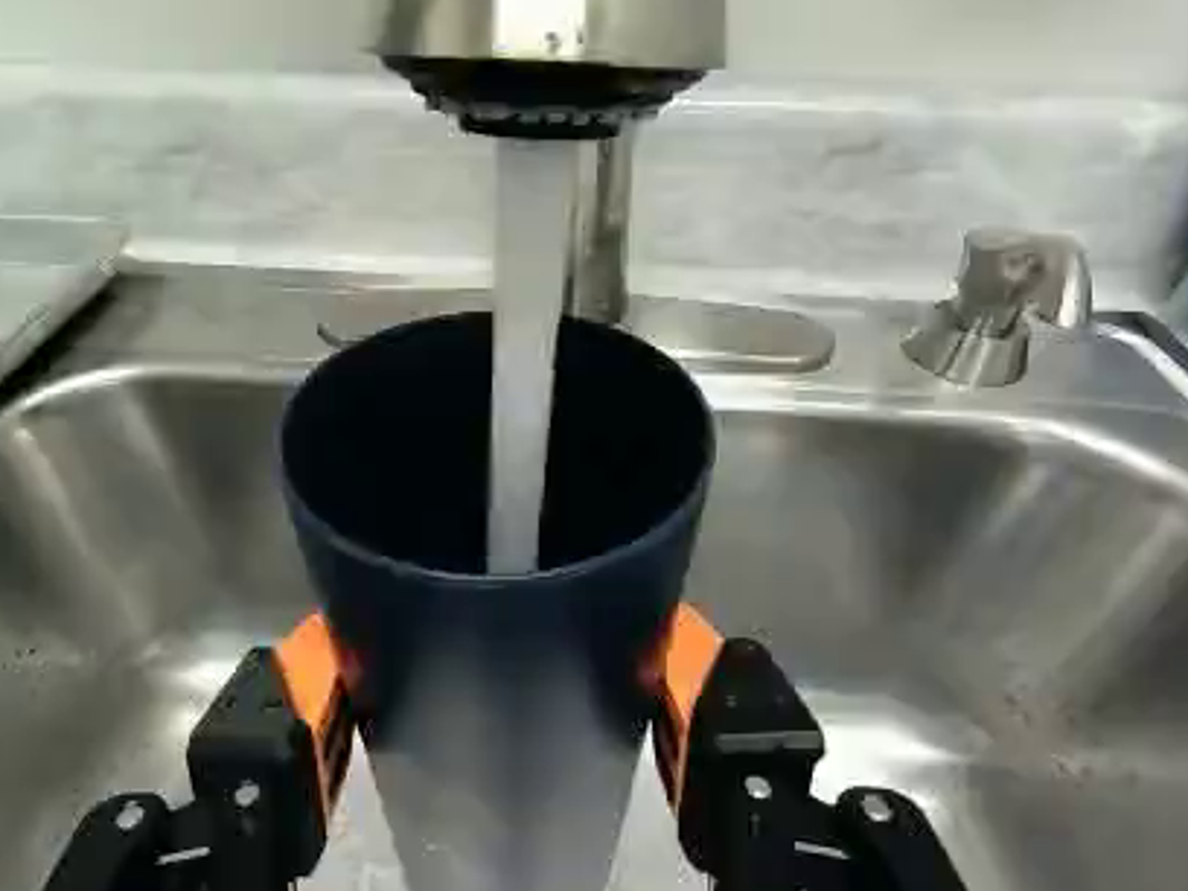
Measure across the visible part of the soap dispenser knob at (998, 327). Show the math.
Actual size ≈ 7.5 cm
Endpoints: (963, 386), (1054, 234)
Size in pixels = √((1054 − 963)² + (386 − 234)²) = 177 px
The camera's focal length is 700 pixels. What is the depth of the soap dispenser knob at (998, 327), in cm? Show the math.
Distance from the camera = focal length × actual size ÷ size in pixels = 700 × 7.5 ÷ 177 = 29.7 cm
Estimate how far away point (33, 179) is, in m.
0.420
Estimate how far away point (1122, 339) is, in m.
0.357
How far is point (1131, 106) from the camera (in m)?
0.347
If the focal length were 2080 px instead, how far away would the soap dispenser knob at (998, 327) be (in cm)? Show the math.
Distance from the camera = focal length × actual size ÷ size in pixels = 2080 × 7.5 ÷ 177 = 88.1 cm
